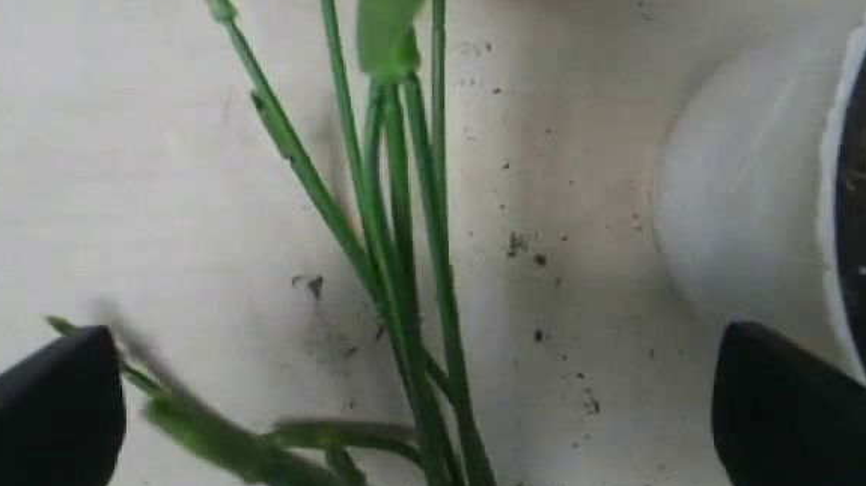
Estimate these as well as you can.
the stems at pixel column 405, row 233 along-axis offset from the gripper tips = 6.1 centimetres.
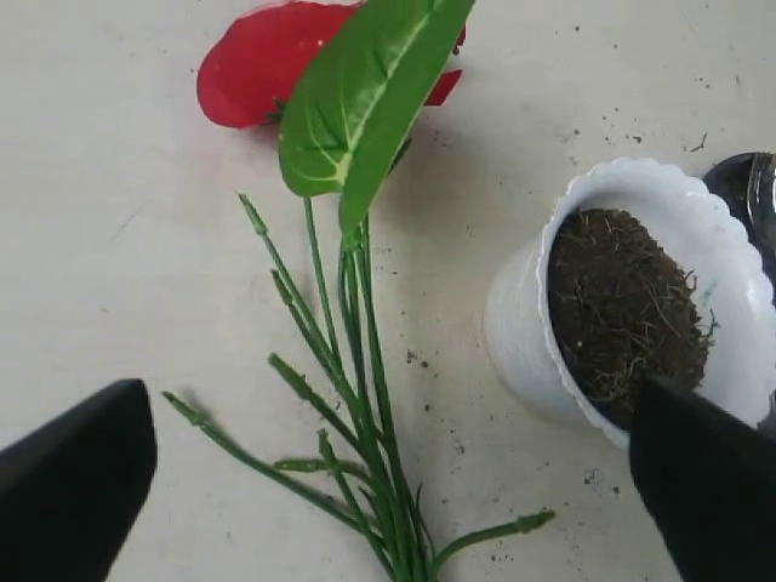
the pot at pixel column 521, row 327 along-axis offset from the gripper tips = 11.9 centimetres.
